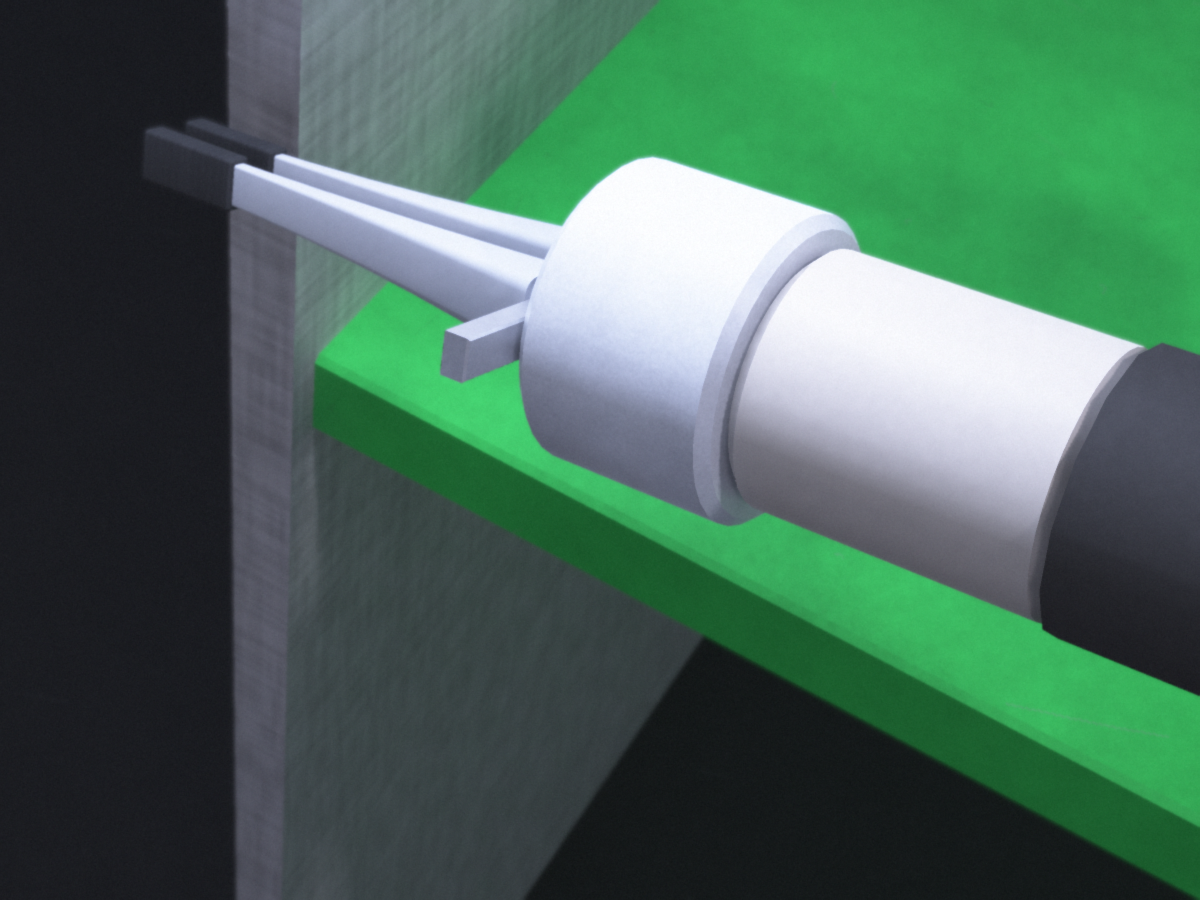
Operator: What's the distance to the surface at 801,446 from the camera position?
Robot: ~379 millimetres.
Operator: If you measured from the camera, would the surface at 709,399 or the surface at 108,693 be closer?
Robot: The surface at 709,399.
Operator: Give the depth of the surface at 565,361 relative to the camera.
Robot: ~396 millimetres.
